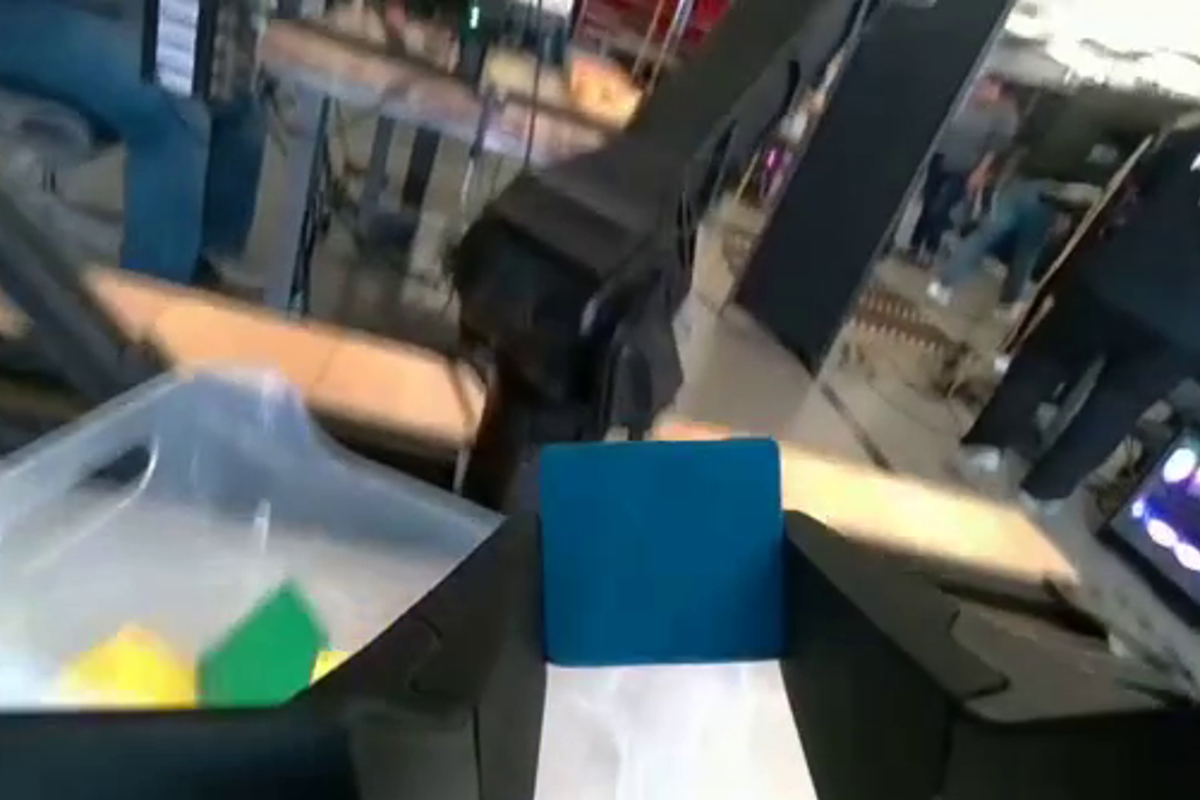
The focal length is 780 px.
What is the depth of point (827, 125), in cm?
279.2
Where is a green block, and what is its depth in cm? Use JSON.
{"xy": [255, 667], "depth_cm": 22.0}
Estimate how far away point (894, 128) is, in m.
2.614
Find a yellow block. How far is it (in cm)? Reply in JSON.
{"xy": [128, 671], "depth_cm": 21.6}
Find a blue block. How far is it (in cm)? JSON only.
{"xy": [659, 511], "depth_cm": 9.7}
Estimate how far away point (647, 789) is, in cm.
27.2
